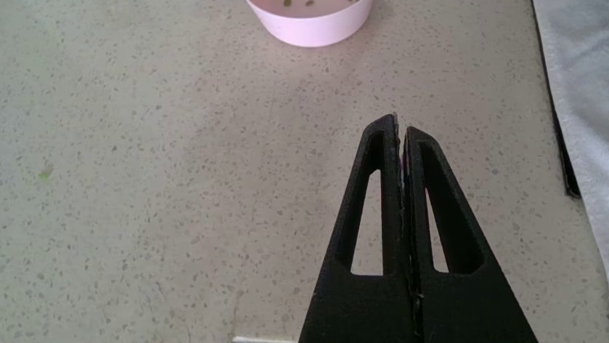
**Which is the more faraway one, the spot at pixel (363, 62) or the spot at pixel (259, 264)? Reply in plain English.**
The farther one is the spot at pixel (363, 62).

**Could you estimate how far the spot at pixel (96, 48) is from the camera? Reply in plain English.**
The depth is 442 millimeters.

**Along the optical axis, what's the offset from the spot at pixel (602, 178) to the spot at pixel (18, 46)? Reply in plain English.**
Something like 142 millimeters.

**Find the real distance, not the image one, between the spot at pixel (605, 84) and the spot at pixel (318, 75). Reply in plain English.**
Close to 231 millimeters.

